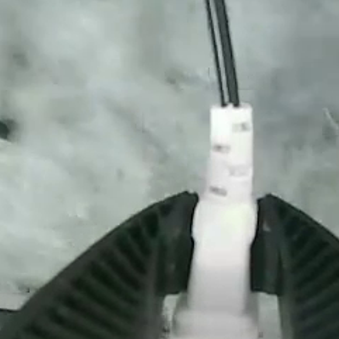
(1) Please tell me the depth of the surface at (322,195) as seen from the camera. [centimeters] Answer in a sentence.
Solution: Relative to the camera, the surface at (322,195) sits at a depth of 14.1 cm.
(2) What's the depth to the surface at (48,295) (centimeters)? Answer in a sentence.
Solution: Measured from the camera, the surface at (48,295) is 10.1 cm away.
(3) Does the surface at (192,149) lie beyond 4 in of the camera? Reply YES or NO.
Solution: YES
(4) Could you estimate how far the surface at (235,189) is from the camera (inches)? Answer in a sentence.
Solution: From where the picture was taken, the surface at (235,189) is about 4.5 in away.
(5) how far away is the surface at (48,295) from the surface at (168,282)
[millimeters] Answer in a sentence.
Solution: Taking depth into account, the surface at (168,282) and the surface at (48,295) are 20 mm apart.
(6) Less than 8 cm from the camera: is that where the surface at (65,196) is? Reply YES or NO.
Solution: NO
